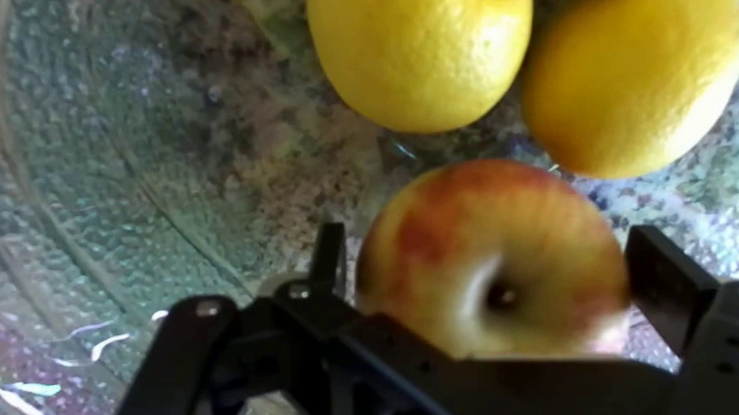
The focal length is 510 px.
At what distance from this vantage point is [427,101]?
0.14 meters

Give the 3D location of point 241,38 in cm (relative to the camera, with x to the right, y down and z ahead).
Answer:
(-4.4, -5.9, 18.0)

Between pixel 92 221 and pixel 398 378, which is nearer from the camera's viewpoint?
pixel 398 378

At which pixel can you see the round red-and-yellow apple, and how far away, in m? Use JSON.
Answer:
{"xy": [493, 228], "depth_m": 0.137}

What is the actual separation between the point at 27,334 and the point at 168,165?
0.07 meters

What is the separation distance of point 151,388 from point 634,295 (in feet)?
0.43

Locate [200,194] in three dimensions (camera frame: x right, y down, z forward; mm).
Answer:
(-66, -5, 203)

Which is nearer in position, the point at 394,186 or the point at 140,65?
the point at 140,65

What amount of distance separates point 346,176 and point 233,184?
0.146ft

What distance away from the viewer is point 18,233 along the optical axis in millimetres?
132

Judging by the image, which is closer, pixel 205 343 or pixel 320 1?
pixel 205 343

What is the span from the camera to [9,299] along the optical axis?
13.1 cm

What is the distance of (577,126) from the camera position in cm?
14.9

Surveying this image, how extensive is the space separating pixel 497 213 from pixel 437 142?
0.225 feet

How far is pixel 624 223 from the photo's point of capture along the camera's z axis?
22.0 centimetres

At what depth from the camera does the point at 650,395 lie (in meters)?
0.09

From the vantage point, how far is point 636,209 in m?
0.22

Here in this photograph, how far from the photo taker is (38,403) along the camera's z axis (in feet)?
0.44
